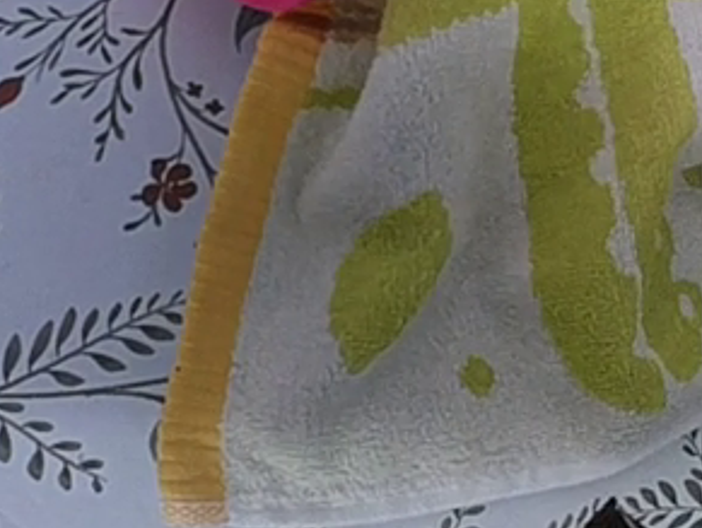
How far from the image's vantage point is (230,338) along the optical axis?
177 mm

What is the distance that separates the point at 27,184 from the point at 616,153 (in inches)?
5.44

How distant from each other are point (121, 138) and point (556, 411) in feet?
0.401

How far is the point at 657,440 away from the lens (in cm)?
19.2

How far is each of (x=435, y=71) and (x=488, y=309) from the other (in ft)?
0.186

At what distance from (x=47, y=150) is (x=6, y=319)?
42 mm

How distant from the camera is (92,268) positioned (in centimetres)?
18.2

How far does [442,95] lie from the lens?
17.7 cm

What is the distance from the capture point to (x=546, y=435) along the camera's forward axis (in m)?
0.190

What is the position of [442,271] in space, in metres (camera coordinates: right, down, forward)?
(0.021, 0.002, 0.184)

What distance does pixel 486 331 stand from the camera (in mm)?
193

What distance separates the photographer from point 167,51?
0.646 feet

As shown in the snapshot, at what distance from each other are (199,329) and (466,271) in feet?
0.204

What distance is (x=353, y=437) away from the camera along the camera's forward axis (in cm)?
18.1

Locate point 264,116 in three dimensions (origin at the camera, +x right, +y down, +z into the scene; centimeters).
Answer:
(-1.9, -3.3, 18.1)

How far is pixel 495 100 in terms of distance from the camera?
18.4 centimetres

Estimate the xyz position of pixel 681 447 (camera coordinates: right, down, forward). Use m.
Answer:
(0.088, 0.050, 0.205)

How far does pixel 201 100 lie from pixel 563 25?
0.301 feet
